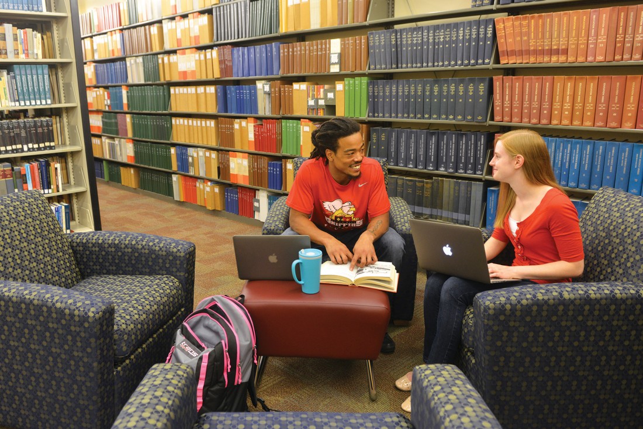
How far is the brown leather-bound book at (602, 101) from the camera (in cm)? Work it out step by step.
Edge pixels: (605, 75), (600, 127)
True size: about 26.6 cm
Size in the image = sqrt((605 - 600)^2 + (127 - 75)^2) = 52 px
Focal length: about 500 px
Depth = focal length * true size / size in the image = 500 * 26.6 / 52 = 255.8 cm
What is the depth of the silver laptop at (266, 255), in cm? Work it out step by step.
Edge pixels: (233, 247), (310, 247)
True size: about 29.3 cm
Size in the image = 310 - 233 = 77 px
Depth = focal length * true size / size in the image = 500 * 29.3 / 77 = 190.3 cm
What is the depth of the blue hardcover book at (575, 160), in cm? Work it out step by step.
Edge pixels: (577, 139), (572, 187)
True size: about 26.5 cm
Size in the image = sqrt((577 - 572)^2 + (187 - 139)^2) = 48 px
Depth = focal length * true size / size in the image = 500 * 26.5 / 48 = 276.0 cm
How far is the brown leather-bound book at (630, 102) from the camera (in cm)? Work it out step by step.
Edge pixels: (635, 75), (629, 128)
True size: about 26.8 cm
Size in the image = sqrt((635 - 629)^2 + (128 - 75)^2) = 53 px
Depth = focal length * true size / size in the image = 500 * 26.8 / 53 = 252.8 cm
